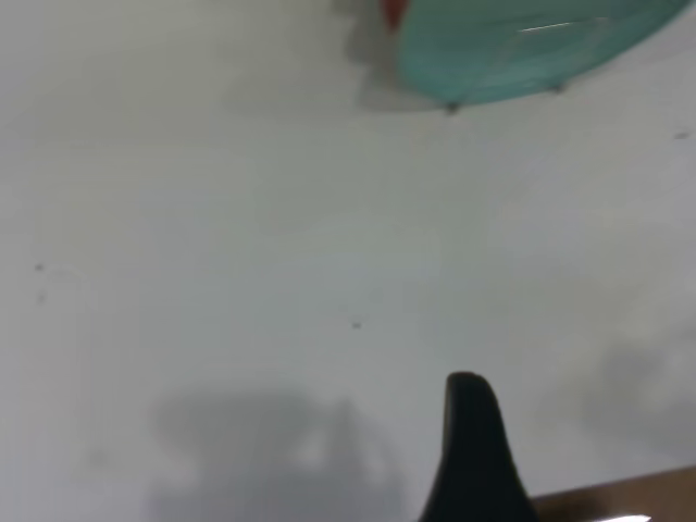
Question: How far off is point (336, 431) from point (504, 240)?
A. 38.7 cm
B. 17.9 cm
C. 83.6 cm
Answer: B

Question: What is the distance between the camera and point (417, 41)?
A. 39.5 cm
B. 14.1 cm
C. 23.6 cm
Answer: A

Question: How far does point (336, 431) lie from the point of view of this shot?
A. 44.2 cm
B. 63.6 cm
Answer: A

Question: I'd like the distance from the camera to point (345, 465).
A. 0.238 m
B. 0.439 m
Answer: B

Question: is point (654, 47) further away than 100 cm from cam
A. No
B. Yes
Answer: A

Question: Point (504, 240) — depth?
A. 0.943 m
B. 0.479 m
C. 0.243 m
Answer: B

